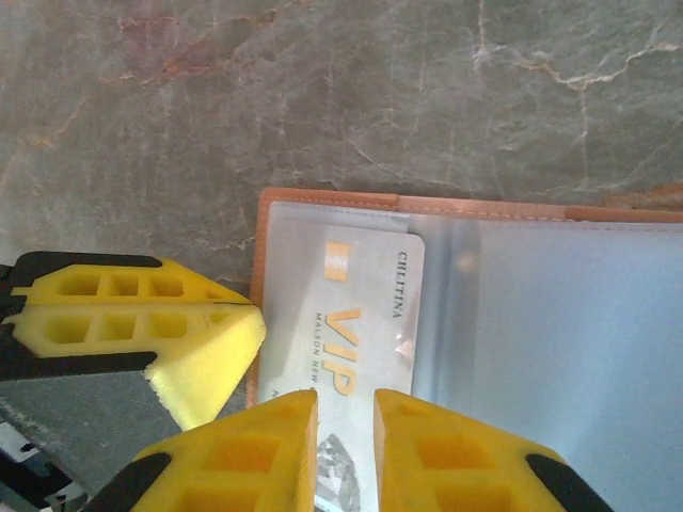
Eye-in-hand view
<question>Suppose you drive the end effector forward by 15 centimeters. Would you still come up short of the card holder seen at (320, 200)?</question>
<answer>No</answer>
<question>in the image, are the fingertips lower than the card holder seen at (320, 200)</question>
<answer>Yes.</answer>
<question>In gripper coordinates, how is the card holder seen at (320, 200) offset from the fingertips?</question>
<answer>Shift 1 centimeter to the left, 3 centimeters up and 7 centimeters forward.</answer>
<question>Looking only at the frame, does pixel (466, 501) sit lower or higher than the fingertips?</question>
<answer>In the frame, pixel (466, 501) appears lower than the fingertips.</answer>
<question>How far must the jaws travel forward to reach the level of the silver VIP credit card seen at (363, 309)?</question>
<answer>4 centimeters or so.</answer>
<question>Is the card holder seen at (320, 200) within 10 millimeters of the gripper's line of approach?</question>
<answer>No</answer>
